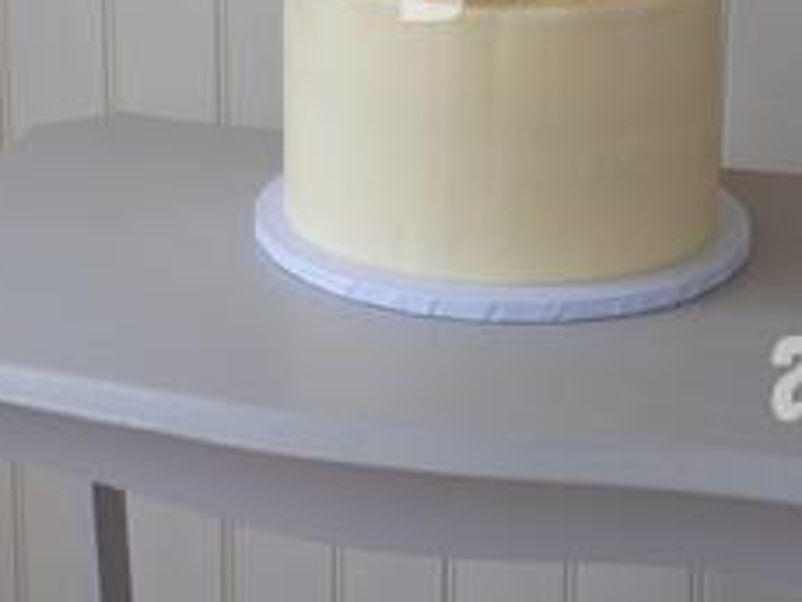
Q1. How far does the two-tier wedding cake lie from the point of view of this shot? Answer in a sentence.
A1. Along the camera's viewing axis, the two-tier wedding cake is 117.6cm out.

Q2. Looking at this picture, how long is the cake drum base? Answer in a sentence.
A2. Tip to tip, the cake drum base measures about 23.8cm.

Q3. Give the depth of the cake drum base relative to the camera. Answer in a sentence.
A3. The z-distance from the camera to the cake drum base is 119.4cm.

